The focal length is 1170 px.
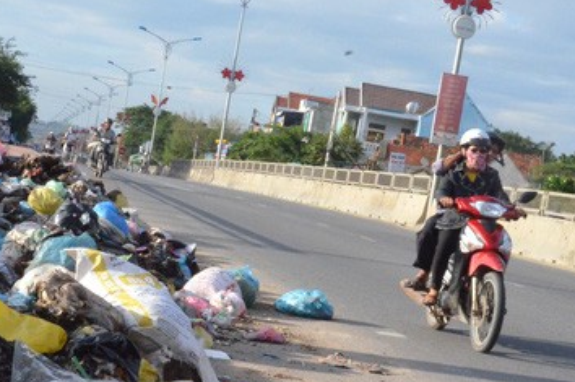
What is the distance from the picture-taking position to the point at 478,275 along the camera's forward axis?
9.85 meters

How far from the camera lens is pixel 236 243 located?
720 inches

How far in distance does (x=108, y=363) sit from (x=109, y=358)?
0.06m

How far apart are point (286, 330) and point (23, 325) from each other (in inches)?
182

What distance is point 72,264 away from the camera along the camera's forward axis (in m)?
7.01

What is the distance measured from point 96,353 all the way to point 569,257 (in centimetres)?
2159

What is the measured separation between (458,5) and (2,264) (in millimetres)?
26701

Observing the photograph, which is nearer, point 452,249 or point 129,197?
point 452,249

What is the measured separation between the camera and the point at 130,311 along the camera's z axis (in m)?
5.96

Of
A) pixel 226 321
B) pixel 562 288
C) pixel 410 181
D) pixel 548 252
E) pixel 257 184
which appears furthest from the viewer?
pixel 257 184

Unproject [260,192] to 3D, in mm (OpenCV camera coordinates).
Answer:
(-1409, 89, 61687)

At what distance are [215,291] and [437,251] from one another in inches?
80.7

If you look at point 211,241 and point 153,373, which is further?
point 211,241

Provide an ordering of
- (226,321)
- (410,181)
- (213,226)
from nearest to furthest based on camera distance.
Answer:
1. (226,321)
2. (213,226)
3. (410,181)

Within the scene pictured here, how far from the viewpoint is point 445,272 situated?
10516 mm

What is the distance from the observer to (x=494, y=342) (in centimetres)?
973

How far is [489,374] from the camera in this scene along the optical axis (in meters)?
8.81

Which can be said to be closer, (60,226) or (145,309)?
(145,309)

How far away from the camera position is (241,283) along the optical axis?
10.9m

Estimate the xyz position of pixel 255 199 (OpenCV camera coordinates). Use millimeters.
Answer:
(-1166, 301, 43217)

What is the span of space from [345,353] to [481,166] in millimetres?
2451

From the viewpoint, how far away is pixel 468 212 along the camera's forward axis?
395 inches

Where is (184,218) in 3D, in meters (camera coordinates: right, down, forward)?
(-2.00, 0.54, 22.78)
